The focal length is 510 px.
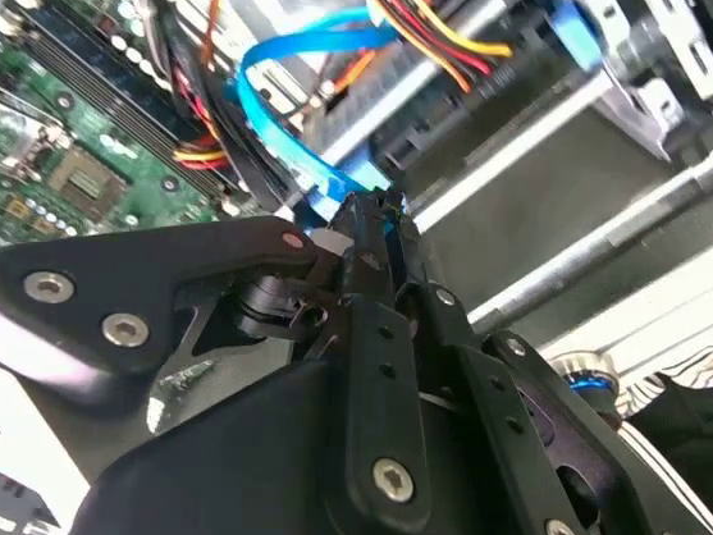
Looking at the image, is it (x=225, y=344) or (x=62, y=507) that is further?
(x=225, y=344)

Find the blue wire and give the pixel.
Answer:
(302,151)

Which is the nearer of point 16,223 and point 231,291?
point 231,291

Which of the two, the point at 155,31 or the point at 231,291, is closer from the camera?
the point at 231,291

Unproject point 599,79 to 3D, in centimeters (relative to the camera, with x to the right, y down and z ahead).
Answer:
(7.5, -5.8, 15.7)

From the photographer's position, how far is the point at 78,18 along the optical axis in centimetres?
26.3

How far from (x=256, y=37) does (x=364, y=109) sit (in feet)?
0.49

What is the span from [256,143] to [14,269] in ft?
0.62

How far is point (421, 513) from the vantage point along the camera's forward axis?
0.06 m

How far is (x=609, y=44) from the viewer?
0.15 metres

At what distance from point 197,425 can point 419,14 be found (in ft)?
0.43

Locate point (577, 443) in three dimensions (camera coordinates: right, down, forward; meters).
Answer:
(0.043, 0.034, 0.100)

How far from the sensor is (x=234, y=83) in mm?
242

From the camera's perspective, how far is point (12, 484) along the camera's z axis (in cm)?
30.2

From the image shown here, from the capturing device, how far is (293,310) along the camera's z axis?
0.11 metres

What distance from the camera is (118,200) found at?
0.33m

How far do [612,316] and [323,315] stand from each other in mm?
382

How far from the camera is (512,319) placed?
18.9cm
